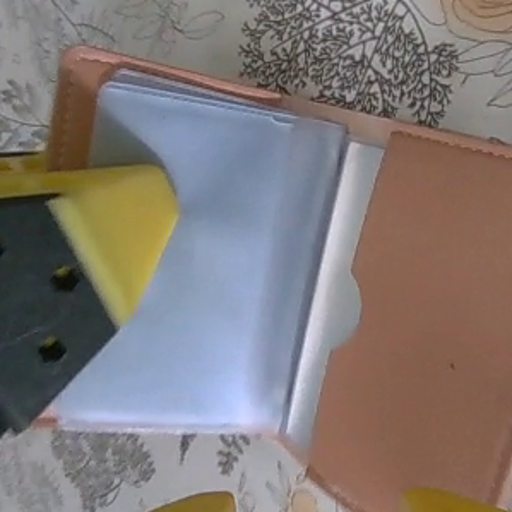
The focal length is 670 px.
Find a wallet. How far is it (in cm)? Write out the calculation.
Pixel: (398, 261)
Endpoints: (353, 509), (440, 130)
Size in the image = √((440 - 353)² + (509 - 130)²) = 389 px
True size ≈ 10.2 cm
Depth = focal length × true size / size in the image = 670 × 10.2 / 389 = 17.6 cm
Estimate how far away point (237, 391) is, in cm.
20.1
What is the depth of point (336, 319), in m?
0.190
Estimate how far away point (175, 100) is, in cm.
16.8
